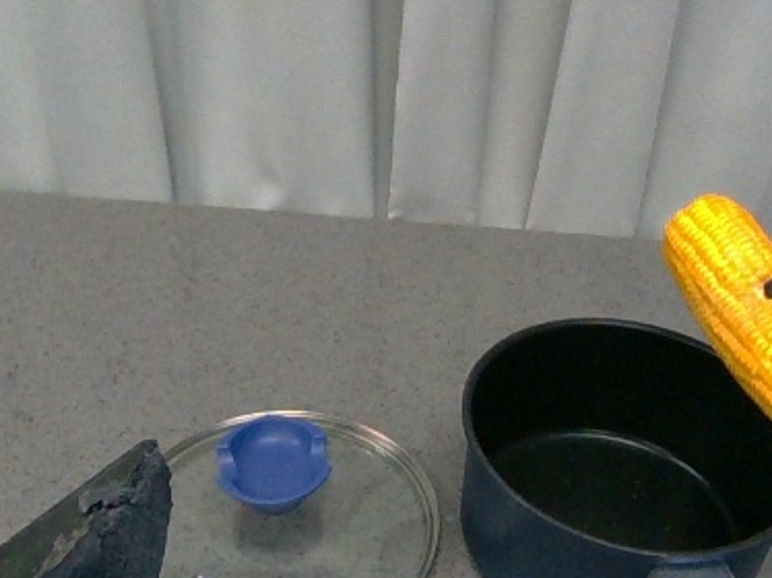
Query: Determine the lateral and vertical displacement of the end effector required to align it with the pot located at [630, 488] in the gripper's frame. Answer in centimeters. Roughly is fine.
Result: right by 11 and down by 25
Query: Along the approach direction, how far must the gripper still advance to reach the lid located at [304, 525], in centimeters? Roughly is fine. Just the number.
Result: 25
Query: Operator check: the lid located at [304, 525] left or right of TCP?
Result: left
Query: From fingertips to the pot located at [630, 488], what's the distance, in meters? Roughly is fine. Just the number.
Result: 0.39
